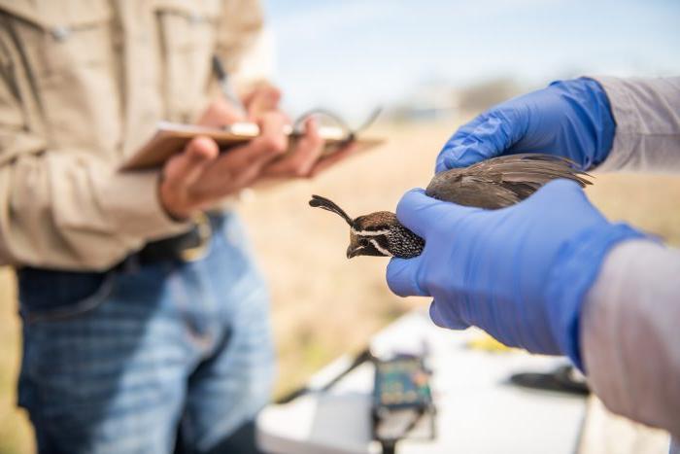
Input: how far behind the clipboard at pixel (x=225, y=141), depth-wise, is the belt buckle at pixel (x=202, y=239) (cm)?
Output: approx. 13.0 cm
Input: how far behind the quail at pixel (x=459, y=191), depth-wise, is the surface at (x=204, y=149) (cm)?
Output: approx. 13.2 cm
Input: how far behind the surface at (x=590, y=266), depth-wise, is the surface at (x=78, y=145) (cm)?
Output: approx. 33.9 cm
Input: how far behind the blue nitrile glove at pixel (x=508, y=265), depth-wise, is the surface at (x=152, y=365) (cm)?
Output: approx. 31.2 cm
